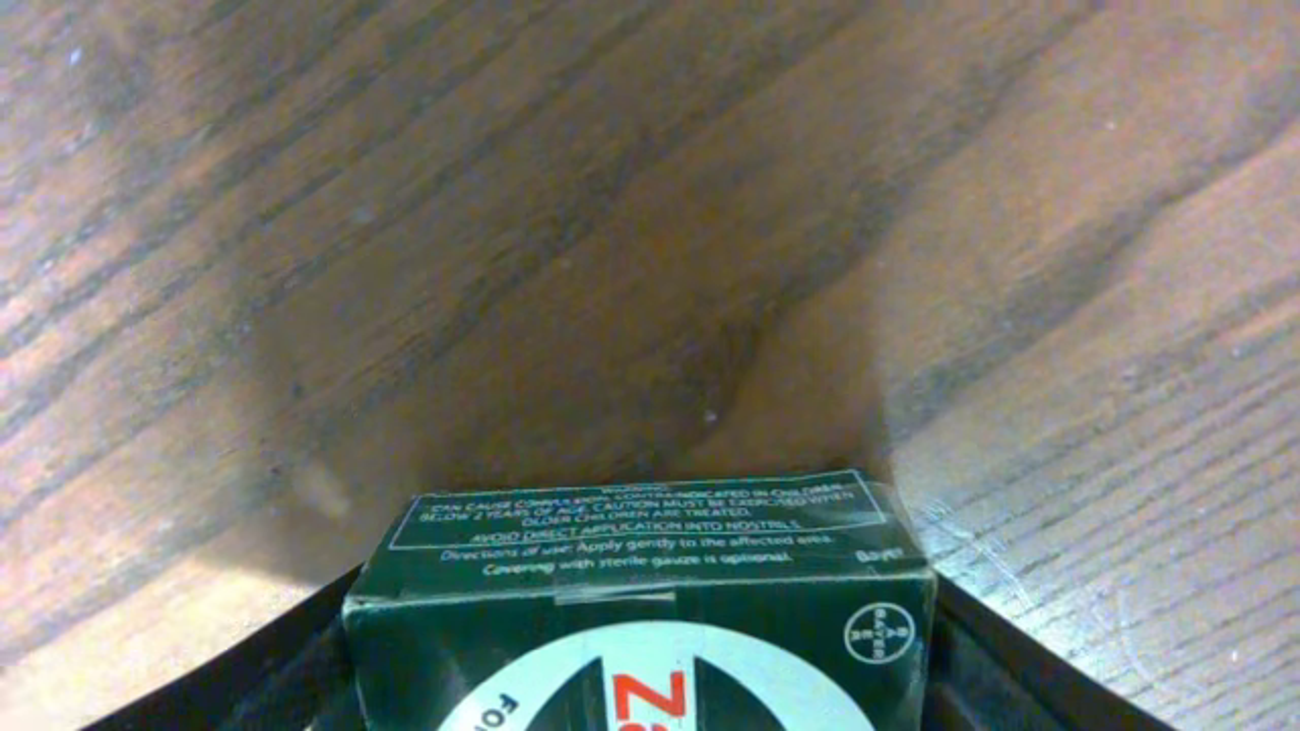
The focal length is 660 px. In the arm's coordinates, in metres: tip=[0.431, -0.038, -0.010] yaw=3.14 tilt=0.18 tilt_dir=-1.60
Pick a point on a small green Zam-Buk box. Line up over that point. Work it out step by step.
Small green Zam-Buk box: pixel (711, 606)
Going straight down, the gripper lands at: (642, 604)
Offset right in the image ≈ 0.007 m
Offset up in the image ≈ 0.015 m
Image right, in the arm's axes = (cos(yaw), sin(yaw)) = (cos(3.14), sin(3.14)) = (-1.000, 0.002)
Image up, in the arm's axes = (-sin(yaw), cos(yaw)) = (-0.002, -1.000)
Move = offset right × image right + offset up × image up = 0.007 × (-1.000, 0.002) + 0.015 × (-0.002, -1.000) = (-0.007, -0.015) m
New position = tip + move = (0.431, -0.038) + (-0.007, -0.015) = (0.424, -0.053) m
Distance to move = √((-0.007)² + (-0.015)²) = 0.017 m
Lined up before moving (within 0.02 m)? 0.017 < 0.02, so yes
